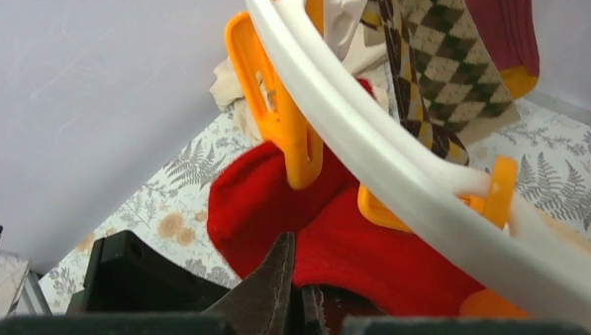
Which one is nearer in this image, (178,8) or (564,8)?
(564,8)

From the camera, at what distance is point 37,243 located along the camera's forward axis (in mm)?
730

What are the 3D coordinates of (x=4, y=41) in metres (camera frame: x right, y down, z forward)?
(-0.381, -0.165, 0.568)

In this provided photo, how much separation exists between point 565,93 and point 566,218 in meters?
0.180

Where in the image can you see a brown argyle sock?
(442,47)

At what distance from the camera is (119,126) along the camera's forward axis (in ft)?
2.398

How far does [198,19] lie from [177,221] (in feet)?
1.114

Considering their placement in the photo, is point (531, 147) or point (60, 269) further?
point (60, 269)

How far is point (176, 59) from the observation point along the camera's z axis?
0.743 metres

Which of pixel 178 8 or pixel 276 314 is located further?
pixel 178 8

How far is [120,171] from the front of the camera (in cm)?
77.0

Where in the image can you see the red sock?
[372,245]

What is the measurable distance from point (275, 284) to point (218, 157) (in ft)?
2.128

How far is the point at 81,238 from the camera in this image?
737 millimetres

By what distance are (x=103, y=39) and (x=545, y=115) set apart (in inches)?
25.12

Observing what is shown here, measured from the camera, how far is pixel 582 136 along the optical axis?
535 millimetres

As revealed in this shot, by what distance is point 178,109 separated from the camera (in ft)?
2.597

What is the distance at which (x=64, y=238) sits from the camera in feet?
2.449

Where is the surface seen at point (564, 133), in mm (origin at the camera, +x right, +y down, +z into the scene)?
(347, -44, 545)
